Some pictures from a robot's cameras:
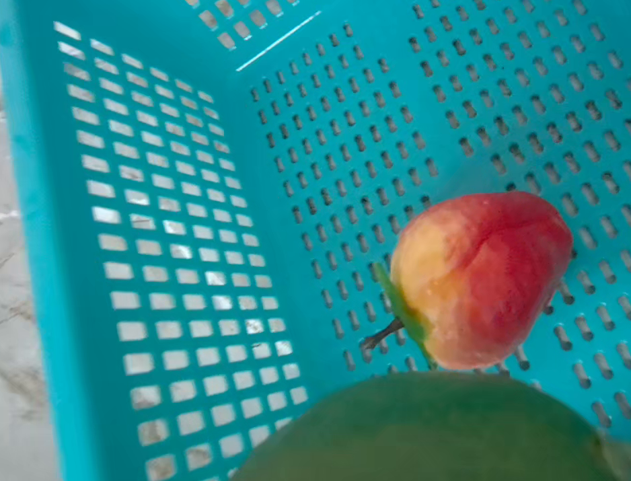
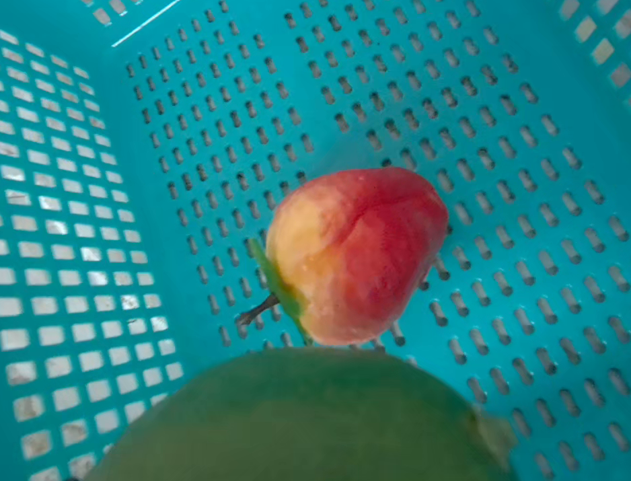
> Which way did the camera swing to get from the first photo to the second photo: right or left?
Right
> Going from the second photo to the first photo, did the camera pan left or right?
Left
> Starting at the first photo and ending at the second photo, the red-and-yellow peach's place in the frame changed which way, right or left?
Left
